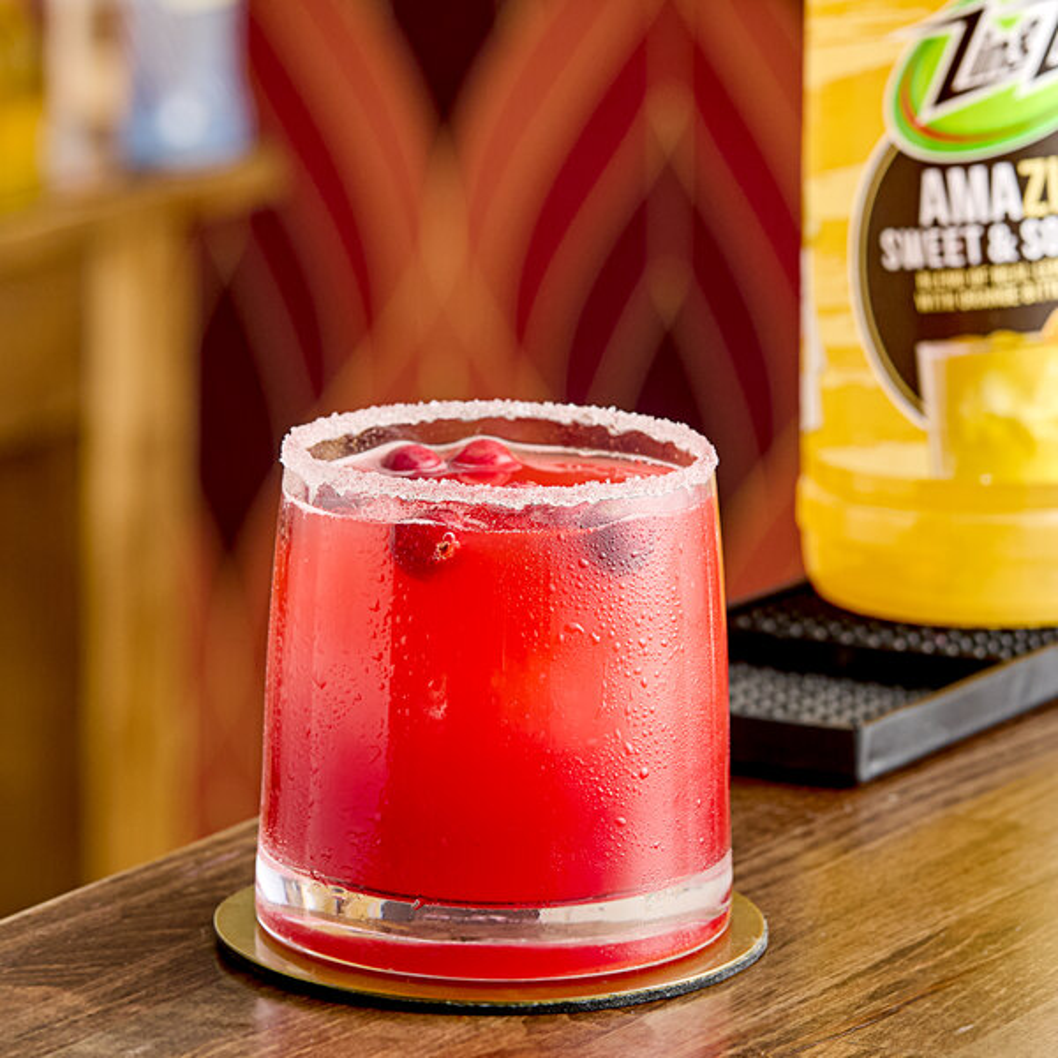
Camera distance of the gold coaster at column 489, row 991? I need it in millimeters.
The gold coaster at column 489, row 991 sits about 563 millimeters away.
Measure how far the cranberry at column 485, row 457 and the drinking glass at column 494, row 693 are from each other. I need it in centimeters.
Close to 5.6 centimeters.
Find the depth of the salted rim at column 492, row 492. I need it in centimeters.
That's 55.5 centimeters.
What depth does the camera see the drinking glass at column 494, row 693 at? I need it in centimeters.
Around 55.7 centimeters.
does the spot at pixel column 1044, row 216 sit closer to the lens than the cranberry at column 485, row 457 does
nope
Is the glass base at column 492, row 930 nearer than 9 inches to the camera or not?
nope
